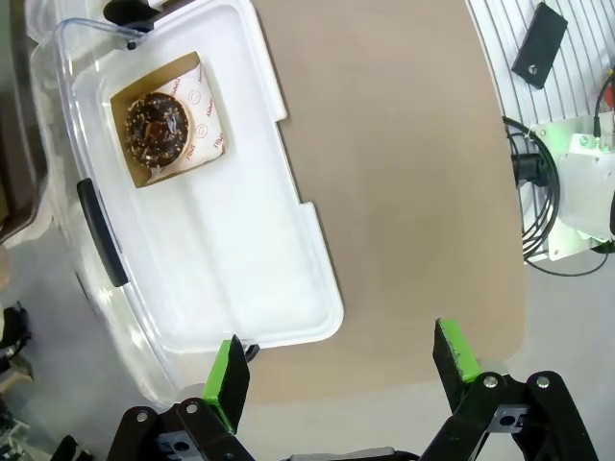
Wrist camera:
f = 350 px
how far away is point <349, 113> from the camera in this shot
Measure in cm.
Depth: 37.8 centimeters.
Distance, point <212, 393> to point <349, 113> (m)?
roughly 0.340 meters
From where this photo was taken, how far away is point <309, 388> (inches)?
19.8 inches or so.
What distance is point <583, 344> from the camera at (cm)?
I'd say 120.9 centimeters.
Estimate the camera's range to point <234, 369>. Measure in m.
Point <234, 369> sits about 0.134 meters away.
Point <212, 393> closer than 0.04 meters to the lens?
No
